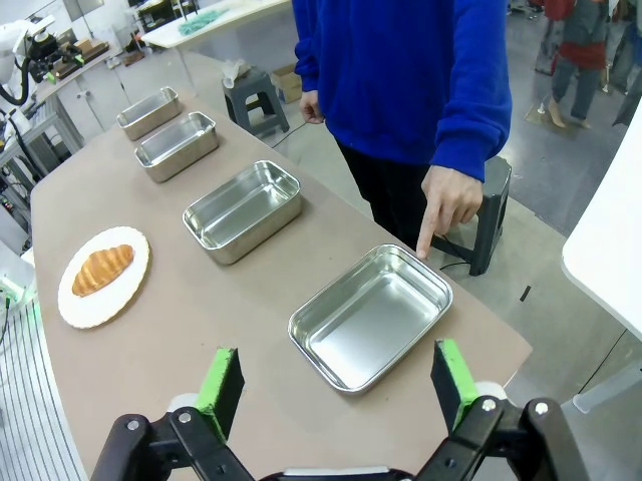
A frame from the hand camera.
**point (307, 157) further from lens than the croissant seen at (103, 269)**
Yes.

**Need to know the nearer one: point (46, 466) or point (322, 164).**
Point (46, 466) is nearer.

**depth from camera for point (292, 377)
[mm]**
About 440 mm.

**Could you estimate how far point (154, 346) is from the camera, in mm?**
Roughly 494 mm.

